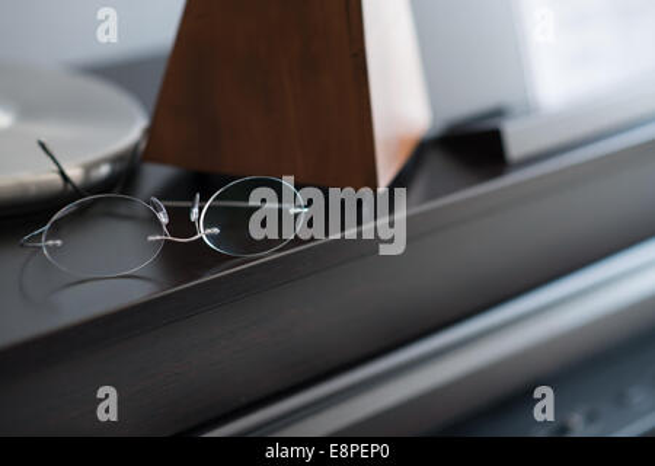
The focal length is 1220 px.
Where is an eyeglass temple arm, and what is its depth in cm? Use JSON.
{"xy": [61, 169], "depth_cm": 53.8}
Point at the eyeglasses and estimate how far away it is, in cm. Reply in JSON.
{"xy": [146, 226], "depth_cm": 54.0}
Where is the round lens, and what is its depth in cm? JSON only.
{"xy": [104, 236], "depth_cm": 52.9}
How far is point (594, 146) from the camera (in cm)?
62.5
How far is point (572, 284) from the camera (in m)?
0.640
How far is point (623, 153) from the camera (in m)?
0.629
